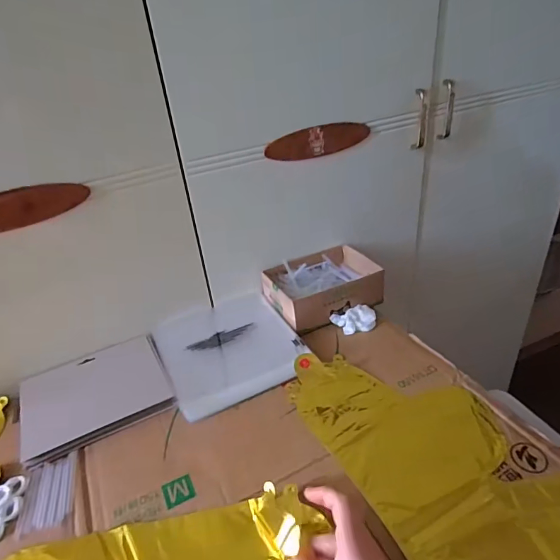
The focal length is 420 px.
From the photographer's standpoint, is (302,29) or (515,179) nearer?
(302,29)

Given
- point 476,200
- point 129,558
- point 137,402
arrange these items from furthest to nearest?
point 476,200, point 137,402, point 129,558

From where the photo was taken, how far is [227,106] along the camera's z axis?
2.393ft

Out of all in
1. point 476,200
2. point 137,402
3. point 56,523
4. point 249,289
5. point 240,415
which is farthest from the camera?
point 476,200

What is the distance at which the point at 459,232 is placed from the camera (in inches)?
59.83

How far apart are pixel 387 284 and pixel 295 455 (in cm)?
49.2

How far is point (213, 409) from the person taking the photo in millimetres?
584

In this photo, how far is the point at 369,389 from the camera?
0.586m

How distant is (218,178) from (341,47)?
1.023 ft

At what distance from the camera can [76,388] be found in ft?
2.086

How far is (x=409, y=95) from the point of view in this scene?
0.756m

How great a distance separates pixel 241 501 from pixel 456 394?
0.304 m

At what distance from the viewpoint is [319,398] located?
1.887ft

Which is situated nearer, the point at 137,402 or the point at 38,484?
the point at 38,484

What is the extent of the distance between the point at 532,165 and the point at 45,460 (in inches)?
53.98

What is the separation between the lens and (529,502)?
0.441m

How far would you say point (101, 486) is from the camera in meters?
0.498

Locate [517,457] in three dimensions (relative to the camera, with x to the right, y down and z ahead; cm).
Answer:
(27.7, 20.6, 48.6)

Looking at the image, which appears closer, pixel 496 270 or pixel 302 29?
pixel 302 29

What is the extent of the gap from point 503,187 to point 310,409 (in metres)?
1.139

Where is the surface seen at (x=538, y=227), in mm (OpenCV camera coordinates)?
(756, -154, 1220)

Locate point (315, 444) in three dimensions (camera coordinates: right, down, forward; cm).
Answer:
(4.3, 20.4, 51.7)

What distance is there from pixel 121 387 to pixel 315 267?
1.316 feet
